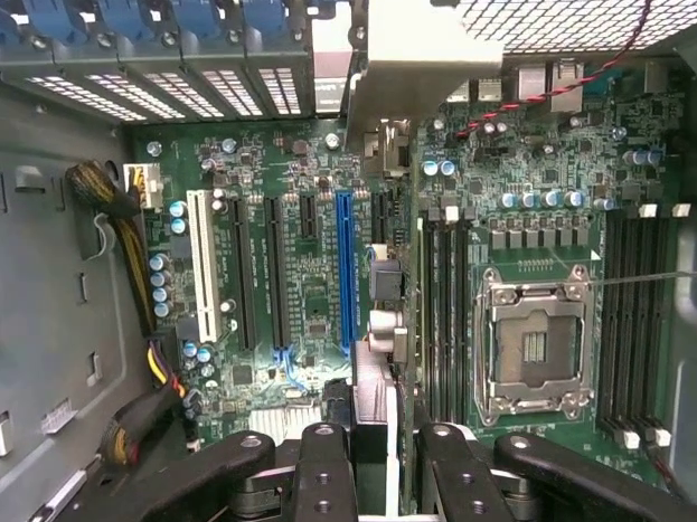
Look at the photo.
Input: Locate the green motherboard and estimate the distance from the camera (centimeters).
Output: (305, 275), 26 centimeters
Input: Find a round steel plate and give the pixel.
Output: I can't spot any round steel plate.
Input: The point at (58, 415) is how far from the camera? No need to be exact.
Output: Around 18 centimeters.
